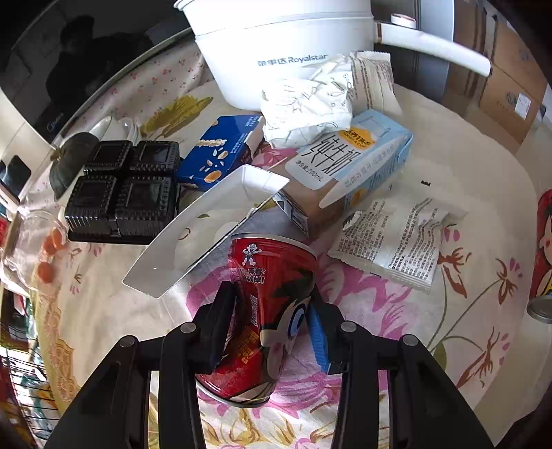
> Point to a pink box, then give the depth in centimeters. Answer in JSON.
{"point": null, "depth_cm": null}
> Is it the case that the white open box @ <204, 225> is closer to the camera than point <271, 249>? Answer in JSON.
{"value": false}
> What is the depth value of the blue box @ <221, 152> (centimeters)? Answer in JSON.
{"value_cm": 18.2}
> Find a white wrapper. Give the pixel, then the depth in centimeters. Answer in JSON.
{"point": [397, 242], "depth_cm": 12.3}
